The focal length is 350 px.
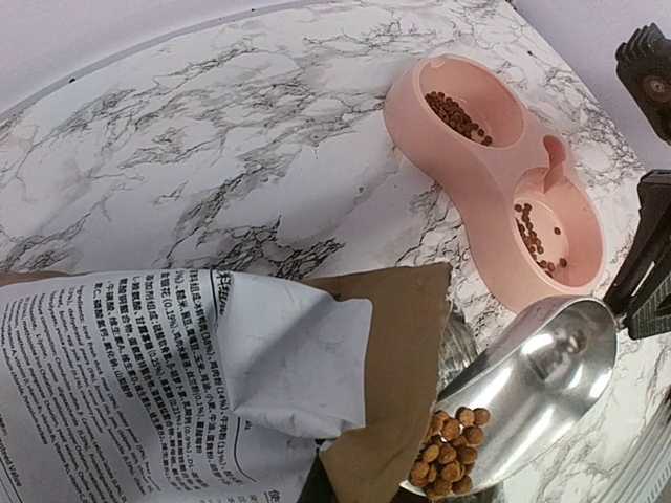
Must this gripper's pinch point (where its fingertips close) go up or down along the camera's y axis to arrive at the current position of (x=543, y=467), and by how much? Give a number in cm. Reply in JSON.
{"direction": "down", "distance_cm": 15.0}

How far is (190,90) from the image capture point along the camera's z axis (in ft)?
1.03

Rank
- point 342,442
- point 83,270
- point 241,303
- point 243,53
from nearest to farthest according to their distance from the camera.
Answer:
point 342,442 → point 241,303 → point 83,270 → point 243,53

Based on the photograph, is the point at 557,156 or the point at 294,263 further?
the point at 557,156

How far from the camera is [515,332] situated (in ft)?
0.42

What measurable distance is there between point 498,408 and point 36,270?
356 millimetres

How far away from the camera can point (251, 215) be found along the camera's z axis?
0.29 m

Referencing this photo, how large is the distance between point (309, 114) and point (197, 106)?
114 mm

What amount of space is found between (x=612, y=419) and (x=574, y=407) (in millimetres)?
290

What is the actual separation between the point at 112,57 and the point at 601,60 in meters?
0.78

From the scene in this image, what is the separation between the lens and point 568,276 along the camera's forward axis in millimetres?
312

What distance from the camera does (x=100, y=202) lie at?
10.34 inches

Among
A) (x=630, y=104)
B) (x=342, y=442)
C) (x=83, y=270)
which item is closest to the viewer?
(x=342, y=442)

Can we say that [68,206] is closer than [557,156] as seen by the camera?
Yes

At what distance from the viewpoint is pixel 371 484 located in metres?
0.06

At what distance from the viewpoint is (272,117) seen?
0.32 m

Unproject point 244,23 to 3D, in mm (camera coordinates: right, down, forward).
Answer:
(-120, -290, 360)

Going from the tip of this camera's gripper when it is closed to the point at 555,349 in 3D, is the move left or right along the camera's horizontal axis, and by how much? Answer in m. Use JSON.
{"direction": "right", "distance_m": 0.094}

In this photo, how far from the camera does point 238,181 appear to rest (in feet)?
0.96

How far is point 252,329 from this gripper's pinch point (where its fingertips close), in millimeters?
50

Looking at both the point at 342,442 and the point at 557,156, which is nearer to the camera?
the point at 342,442

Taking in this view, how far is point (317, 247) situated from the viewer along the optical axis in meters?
0.29

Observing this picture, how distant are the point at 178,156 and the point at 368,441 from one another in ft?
0.97

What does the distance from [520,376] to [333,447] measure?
101 mm

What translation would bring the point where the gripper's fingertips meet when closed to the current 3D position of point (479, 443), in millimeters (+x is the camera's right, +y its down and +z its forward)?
(55, 23, 31)

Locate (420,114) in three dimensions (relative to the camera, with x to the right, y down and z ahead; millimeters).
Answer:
(72, -132, 301)

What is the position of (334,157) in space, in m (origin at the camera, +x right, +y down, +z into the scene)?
(-0.007, -0.093, 0.319)
